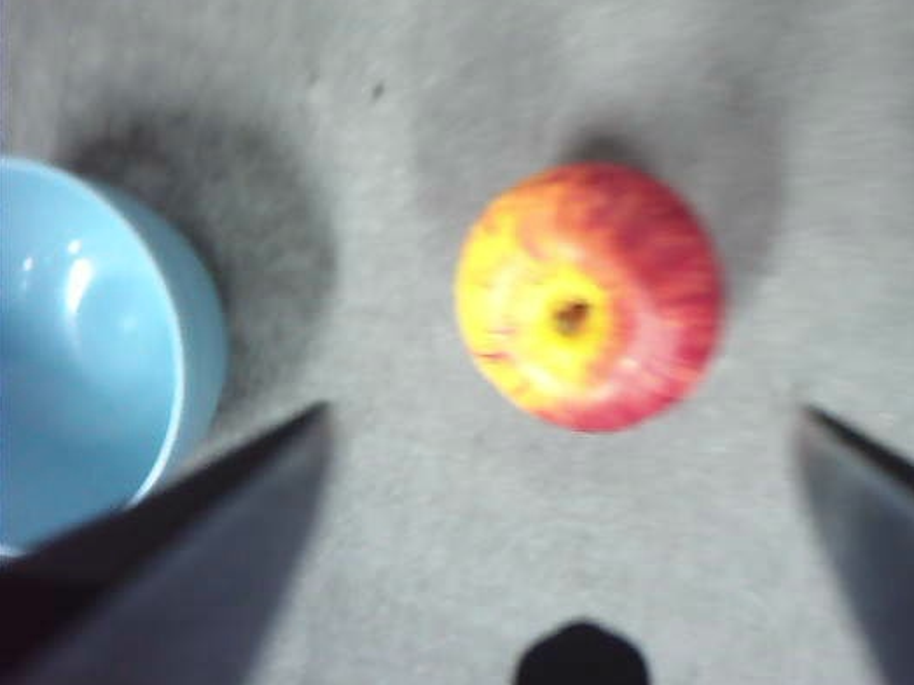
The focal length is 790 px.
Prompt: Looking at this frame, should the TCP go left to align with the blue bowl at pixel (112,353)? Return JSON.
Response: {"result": true}

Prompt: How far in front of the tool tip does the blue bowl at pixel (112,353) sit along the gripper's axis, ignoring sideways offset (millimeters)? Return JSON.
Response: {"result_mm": 148}

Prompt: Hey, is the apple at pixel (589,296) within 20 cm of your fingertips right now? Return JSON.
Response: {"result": true}

